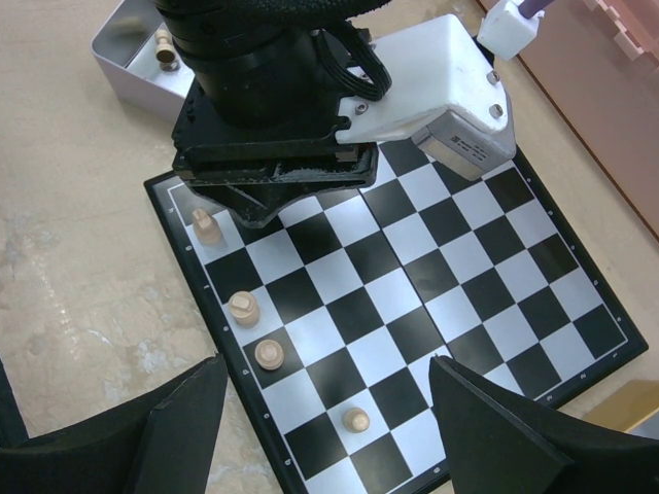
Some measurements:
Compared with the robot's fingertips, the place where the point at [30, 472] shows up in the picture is lower.
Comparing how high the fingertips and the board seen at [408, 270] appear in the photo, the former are lower.
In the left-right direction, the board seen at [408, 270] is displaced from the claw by 0.058 m to the right.
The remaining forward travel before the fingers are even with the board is 0.151 m.
